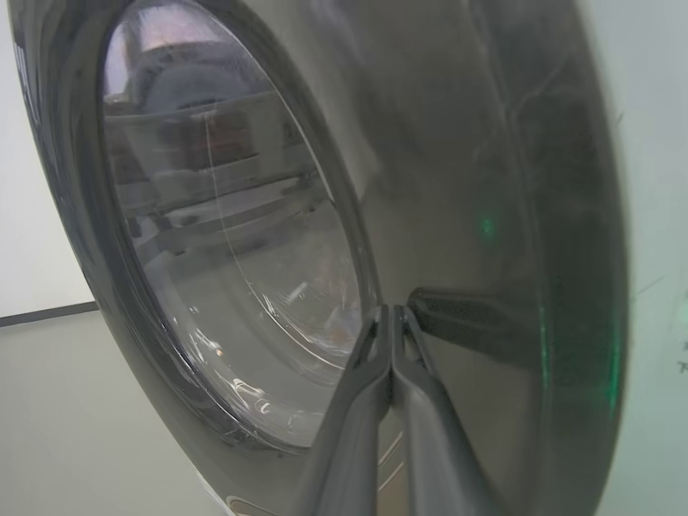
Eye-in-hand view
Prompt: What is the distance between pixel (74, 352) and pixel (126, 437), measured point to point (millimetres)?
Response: My estimate is 439 mm.

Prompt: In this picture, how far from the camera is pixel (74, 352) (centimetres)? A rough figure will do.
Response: Depth: 102 cm.

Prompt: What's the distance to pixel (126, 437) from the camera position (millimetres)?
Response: 723 mm.

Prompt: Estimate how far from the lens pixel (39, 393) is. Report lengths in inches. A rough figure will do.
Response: Roughly 35 in from the viewpoint.

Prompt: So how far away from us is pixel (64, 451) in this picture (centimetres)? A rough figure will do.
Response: That's 70 cm.

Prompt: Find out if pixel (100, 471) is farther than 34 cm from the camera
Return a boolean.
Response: true

